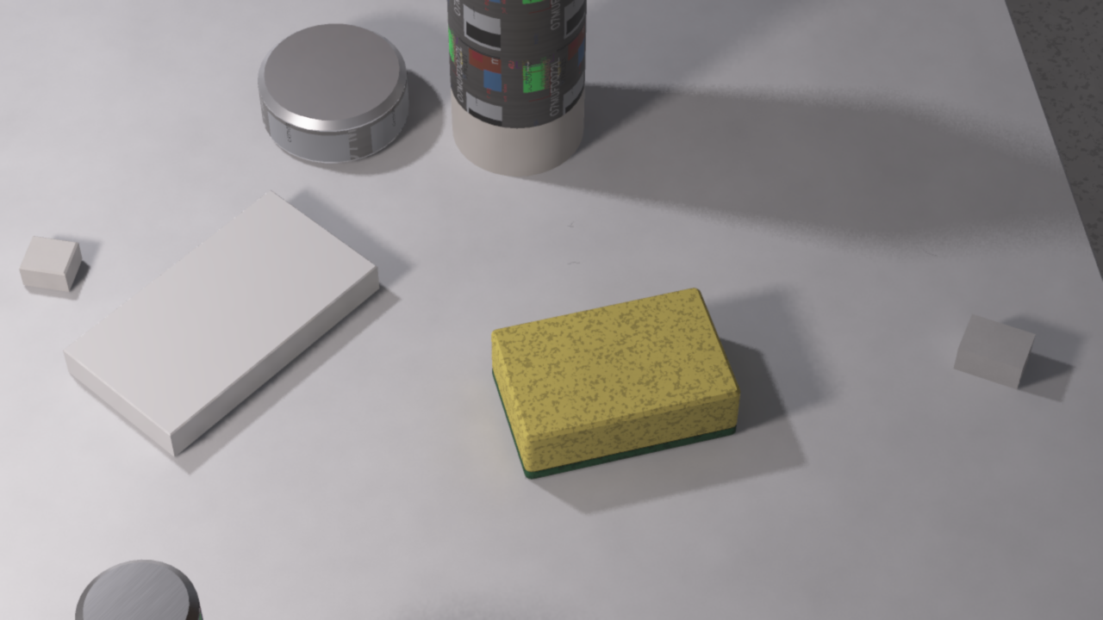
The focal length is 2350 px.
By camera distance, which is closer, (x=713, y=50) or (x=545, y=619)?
(x=545, y=619)

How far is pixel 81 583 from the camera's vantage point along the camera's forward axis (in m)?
1.165

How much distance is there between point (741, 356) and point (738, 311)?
0.031 meters

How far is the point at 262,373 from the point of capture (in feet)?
4.049

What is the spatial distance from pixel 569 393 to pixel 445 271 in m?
0.134

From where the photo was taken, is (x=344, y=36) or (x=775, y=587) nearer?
(x=775, y=587)

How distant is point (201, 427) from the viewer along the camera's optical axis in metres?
1.216

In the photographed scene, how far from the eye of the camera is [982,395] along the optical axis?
1.240m

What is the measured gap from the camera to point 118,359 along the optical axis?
1226 mm

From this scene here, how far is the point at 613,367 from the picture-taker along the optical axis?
1204mm

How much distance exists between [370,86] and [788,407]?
0.303 meters

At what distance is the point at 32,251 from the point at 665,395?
0.359m

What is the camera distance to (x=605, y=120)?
136.2 centimetres

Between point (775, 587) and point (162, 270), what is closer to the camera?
point (775, 587)

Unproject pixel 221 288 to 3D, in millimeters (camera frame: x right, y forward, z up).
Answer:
(-176, 1257, 12)

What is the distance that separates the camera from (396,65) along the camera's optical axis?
52.78 inches

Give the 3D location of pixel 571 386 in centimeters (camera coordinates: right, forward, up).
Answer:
(1.0, 119.6, -3.9)
